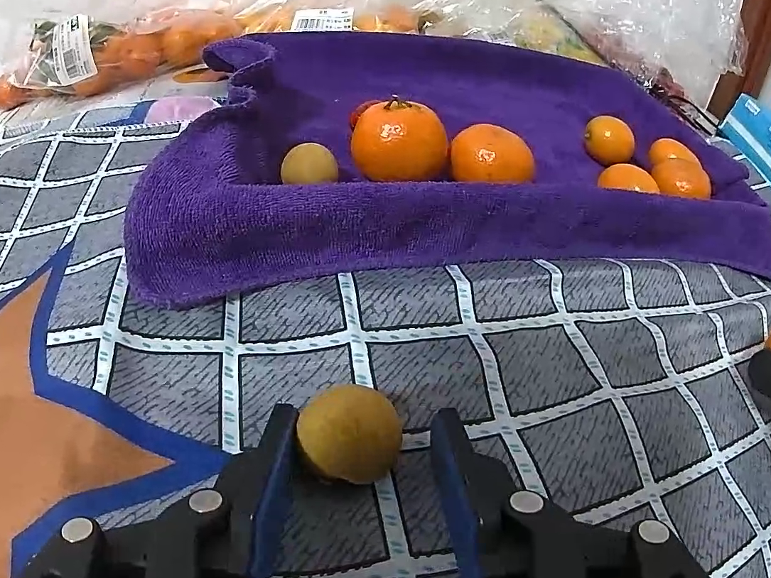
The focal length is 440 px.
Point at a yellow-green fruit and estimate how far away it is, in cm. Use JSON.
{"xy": [350, 432], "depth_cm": 10.3}
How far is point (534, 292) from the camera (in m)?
0.164
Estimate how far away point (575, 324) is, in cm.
15.9
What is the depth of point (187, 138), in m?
0.153
